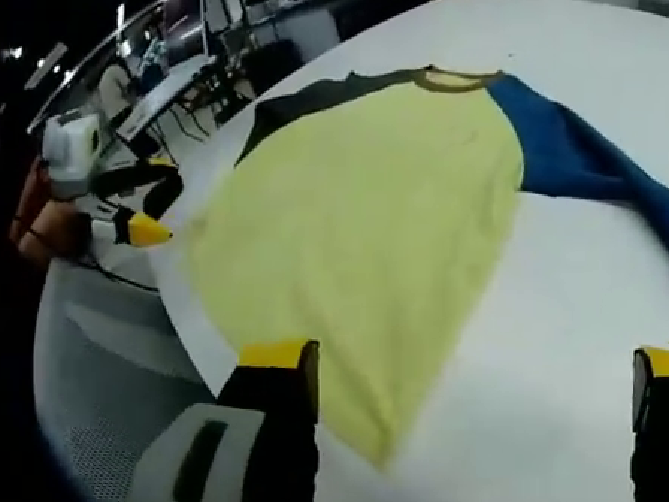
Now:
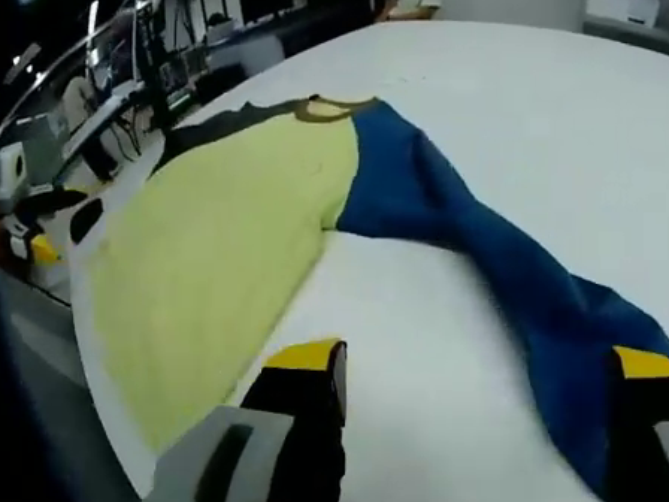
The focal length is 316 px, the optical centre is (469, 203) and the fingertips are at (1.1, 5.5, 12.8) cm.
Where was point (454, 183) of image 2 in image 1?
[617, 151]
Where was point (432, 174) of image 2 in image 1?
[594, 143]
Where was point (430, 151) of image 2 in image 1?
[581, 122]
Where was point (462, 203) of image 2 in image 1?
[633, 169]
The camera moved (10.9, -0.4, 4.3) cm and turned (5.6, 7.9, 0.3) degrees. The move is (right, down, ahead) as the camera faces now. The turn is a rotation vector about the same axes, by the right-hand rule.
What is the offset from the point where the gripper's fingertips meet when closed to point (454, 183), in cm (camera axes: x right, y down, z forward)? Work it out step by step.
Same point in image 1: (617, 151)
Lens distortion: too large to triangulate
Depth by eye ≈ 23.3 cm
Right of the camera = (x - centre x) × depth / focal length = (454 - 469) × 23.3 / 316 = -1.1 cm
Down from the camera = (y - centre y) × depth / focal length = (183 - 203) × 23.3 / 316 = -1.5 cm
From the fingertips = (right, down, depth) - fingertips = (-1.1, -1.5, 23.3) - (1.1, 5.5, 12.8) = (-2.2, -7.0, 10.5) cm
Between the fingers? no
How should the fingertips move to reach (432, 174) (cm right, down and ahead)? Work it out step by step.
Same point in image 1: (594, 143)
Lens distortion: too large to triangulate
Depth by eye ≈ 25.0 cm
Right of the camera = (x - centre x) × depth / focal length = (432 - 469) × 25.0 / 316 = -2.9 cm
Down from the camera = (y - centre y) × depth / focal length = (174 - 203) × 25.0 / 316 = -2.3 cm
From the fingertips = (right, down, depth) - fingertips = (-2.9, -2.3, 25.0) - (1.1, 5.5, 12.8) = (-4.0, -7.8, 12.2) cm
Between the fingers? no
